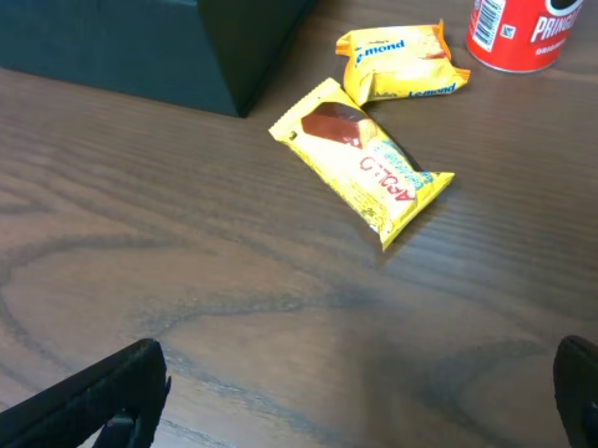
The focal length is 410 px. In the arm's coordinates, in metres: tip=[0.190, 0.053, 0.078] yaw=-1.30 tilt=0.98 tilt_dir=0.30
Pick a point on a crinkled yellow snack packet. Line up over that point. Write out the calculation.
Crinkled yellow snack packet: pixel (325, 128)
Where the gripper would land: (362, 415)
Offset right in the picture ≈ -0.020 m
Offset up in the picture ≈ 0.145 m
Picture right, in the arm's axes = (cos(yaw), sin(yaw)) = (cos(-1.30), sin(-1.30)) = (0.267, -0.964)
Picture up, in the arm's axes = (-sin(yaw), cos(yaw)) = (0.964, 0.267)
Move = offset right * picture right + offset up * picture up = -0.020 * (0.267, -0.964) + 0.145 * (0.964, 0.267) = (0.134, 0.058) m
Target = tip + move = (0.190, 0.053) + (0.134, 0.058) = (0.324, 0.111) m
Distance to move = sqrt(0.134^2 + 0.058^2) = 0.146 m
Lined up before the move (within 0.02 m)? 0.146 >= 0.02, so no
